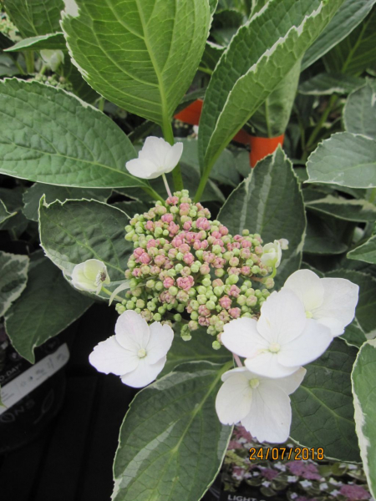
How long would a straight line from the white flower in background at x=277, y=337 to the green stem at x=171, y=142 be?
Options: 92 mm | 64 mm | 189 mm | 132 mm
132 mm
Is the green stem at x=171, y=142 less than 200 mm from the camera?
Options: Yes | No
No
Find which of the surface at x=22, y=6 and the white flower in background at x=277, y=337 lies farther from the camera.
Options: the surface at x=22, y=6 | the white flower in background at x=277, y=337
the surface at x=22, y=6
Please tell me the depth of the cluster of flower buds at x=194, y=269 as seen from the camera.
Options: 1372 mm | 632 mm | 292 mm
292 mm
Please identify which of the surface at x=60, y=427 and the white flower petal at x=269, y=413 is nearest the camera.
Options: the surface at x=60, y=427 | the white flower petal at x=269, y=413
the white flower petal at x=269, y=413
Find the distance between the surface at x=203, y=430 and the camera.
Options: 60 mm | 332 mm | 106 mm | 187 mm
332 mm
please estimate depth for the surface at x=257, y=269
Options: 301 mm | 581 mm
301 mm
